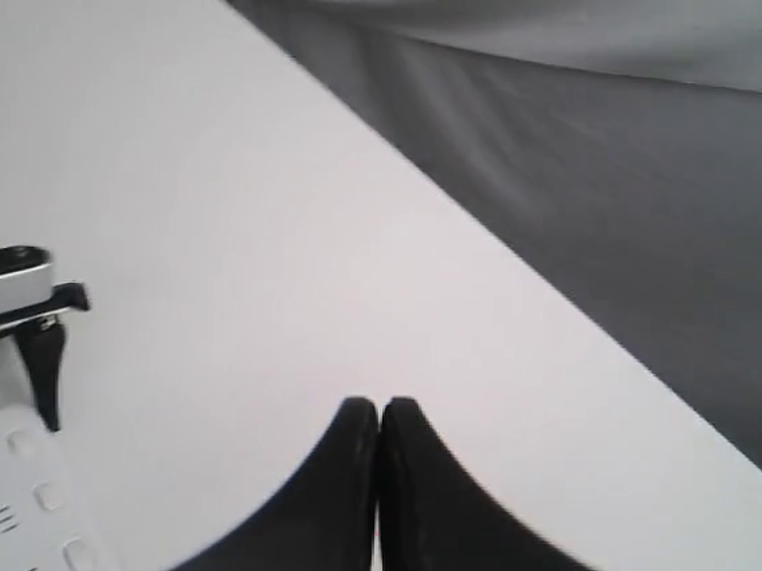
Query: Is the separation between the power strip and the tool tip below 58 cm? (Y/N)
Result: Y
